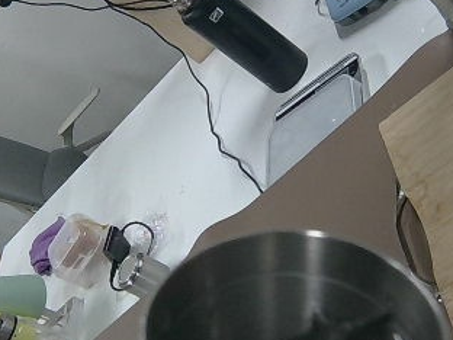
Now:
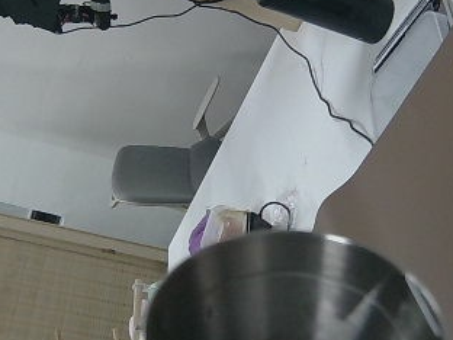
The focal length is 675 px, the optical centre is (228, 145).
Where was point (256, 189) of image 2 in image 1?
[121, 206]
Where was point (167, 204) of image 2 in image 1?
[12, 202]
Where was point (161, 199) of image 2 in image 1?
[7, 196]
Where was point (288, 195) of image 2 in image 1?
[155, 219]
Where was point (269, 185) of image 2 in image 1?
[136, 205]
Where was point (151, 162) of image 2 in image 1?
[6, 155]
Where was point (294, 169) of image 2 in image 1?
[168, 194]
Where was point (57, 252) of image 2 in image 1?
out of view
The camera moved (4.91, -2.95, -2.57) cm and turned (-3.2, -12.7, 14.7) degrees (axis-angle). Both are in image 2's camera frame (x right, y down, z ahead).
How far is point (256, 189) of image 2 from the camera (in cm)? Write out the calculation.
Match in image 1: (121, 206)
Lens distortion: small
Without the rotation = (121, 206) rotated by (3.2, 12.7, -14.7) degrees = (284, 174)
Shift in x = 284 - 256 = 28 px
Pixels from centre = 284 - 228 = 56 px
Depth = (focal length · move right - pixels from centre · move ahead) / shift = (675 · 4.91 - 56 · (-2.57)) / 28 = (3314.25 - (-143.92)) / 28 = 3458.17 / 28 = 123.5 cm
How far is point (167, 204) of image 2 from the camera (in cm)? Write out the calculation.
Match in image 1: (12, 202)
Lens distortion: small
Without the rotation = (12, 202) rotated by (3.2, 12.7, -14.7) degrees = (183, 195)
Shift in x = 183 - 167 = 16 px
Pixels from centre = 183 - 228 = -45 px
Depth = (focal length · move right - pixels from centre · move ahead) / shift = (675 · 4.91 - (-45) · (-2.57)) / 16 = (3314.25 - 115.65) / 16 = 3198.6 / 16 = 199.9 cm
